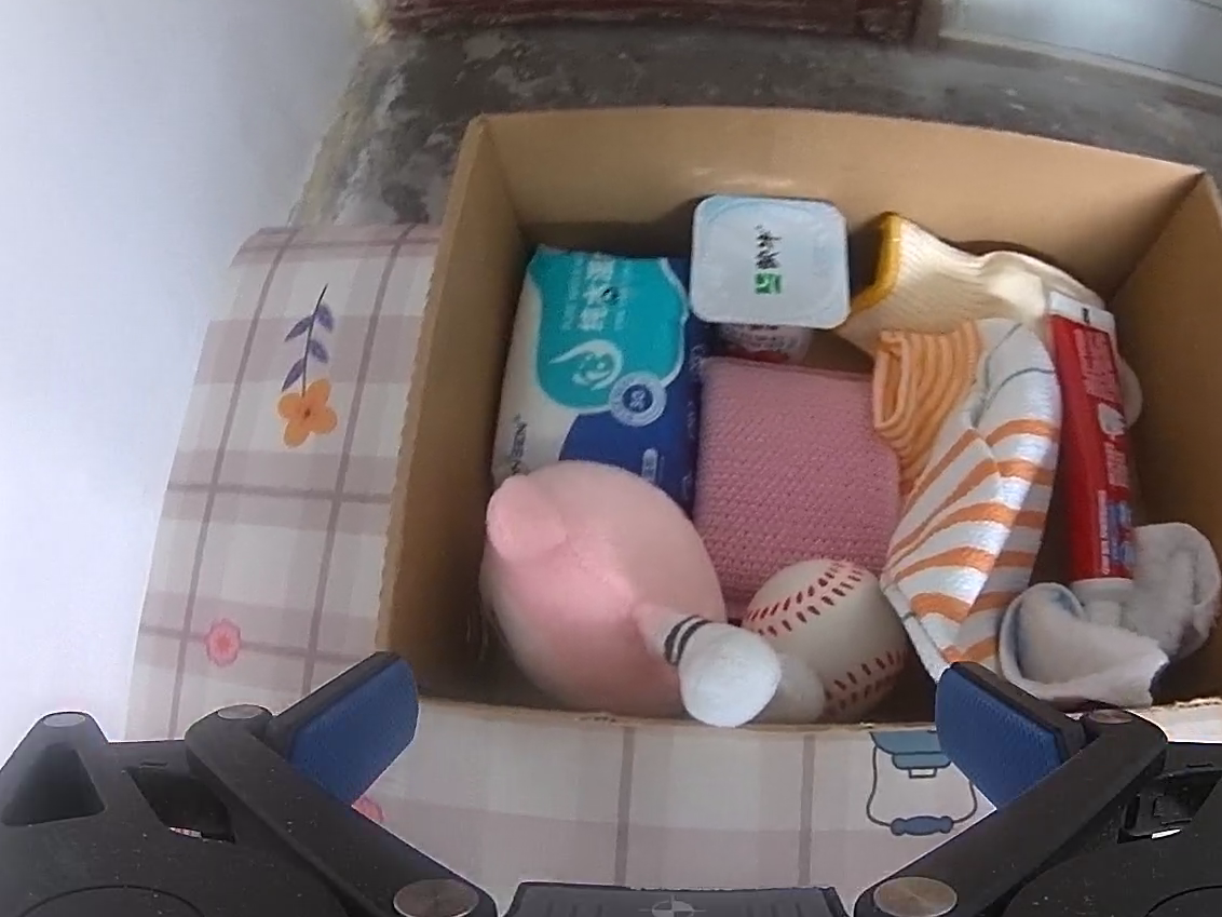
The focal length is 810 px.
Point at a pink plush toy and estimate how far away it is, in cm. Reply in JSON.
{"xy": [598, 580], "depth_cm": 22.6}
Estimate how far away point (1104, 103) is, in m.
1.002
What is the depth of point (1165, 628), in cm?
27.6
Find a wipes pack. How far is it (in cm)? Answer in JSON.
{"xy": [605, 355], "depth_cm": 30.5}
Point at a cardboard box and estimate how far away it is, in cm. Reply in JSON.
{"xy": [598, 179], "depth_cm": 31.4}
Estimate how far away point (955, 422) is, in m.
0.285
